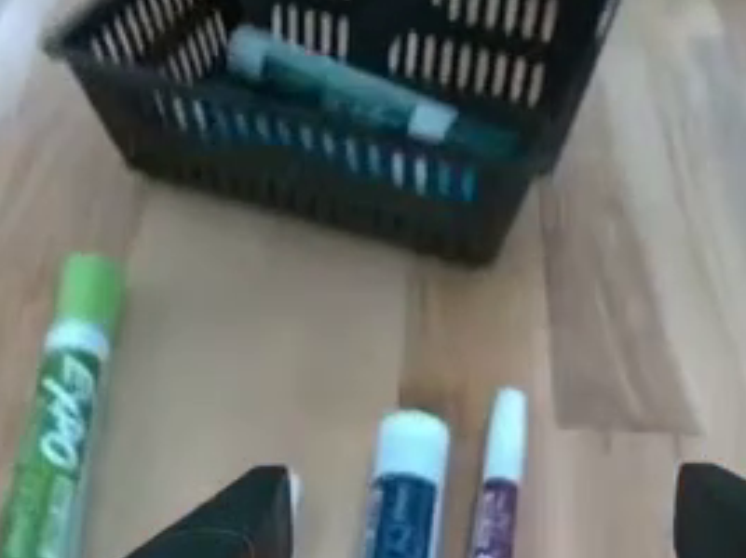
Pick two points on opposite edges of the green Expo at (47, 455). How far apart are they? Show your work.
Actual span ~ 1.7 cm
Opposite edges: (20, 448), (90, 466)
Span in the image = sqrt((90 - 20)**2 + (466 - 448)**2) = 72 px
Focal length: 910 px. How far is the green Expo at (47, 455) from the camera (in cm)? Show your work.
Depth = focal length * actual span / span in the image = 910 * 1.7 / 72 = 21.5 cm
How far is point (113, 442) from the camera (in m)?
0.237
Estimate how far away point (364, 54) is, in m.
0.278
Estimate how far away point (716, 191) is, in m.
0.321
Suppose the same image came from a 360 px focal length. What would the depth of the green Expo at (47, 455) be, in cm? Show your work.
Depth = focal length * actual span / span in the image = 360 * 1.7 / 72 = 8.5 cm
